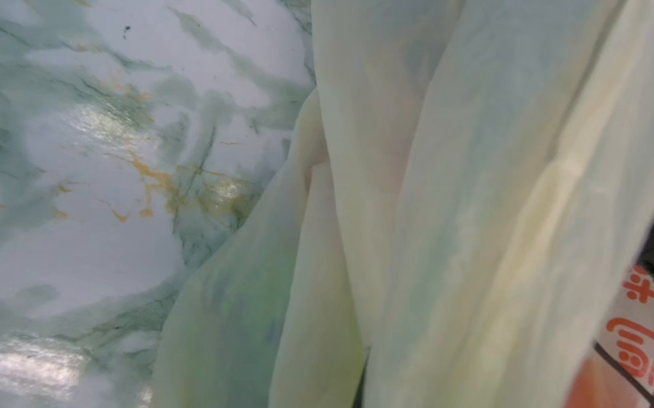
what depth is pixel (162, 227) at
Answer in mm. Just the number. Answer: 161
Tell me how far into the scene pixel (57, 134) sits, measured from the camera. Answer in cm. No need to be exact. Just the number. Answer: 15
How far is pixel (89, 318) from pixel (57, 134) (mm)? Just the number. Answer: 68
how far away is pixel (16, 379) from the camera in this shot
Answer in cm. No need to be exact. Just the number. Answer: 15
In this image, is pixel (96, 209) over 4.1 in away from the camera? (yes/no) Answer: Yes
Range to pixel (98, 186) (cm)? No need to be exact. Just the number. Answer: 15
